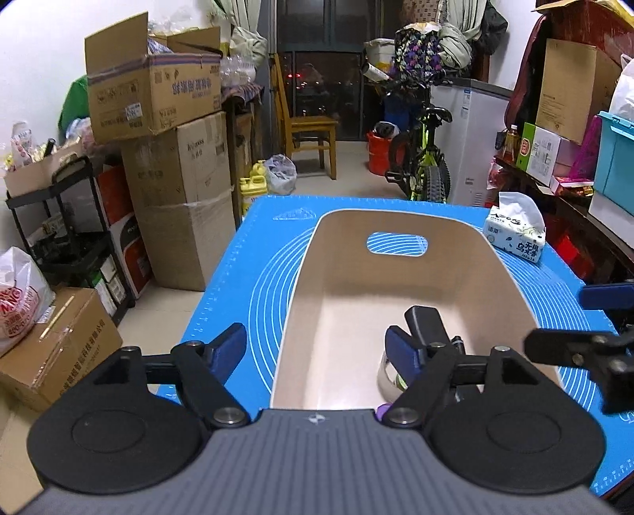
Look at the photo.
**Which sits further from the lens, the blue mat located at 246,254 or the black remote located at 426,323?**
The blue mat is the more distant one.

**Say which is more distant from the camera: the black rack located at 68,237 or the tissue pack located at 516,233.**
My answer is the black rack.

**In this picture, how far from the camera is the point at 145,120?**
The camera is 62.5 cm from the point at 145,120.

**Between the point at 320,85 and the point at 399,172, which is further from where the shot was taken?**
The point at 320,85 is more distant.

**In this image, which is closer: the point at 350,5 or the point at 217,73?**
Going with the point at 217,73.

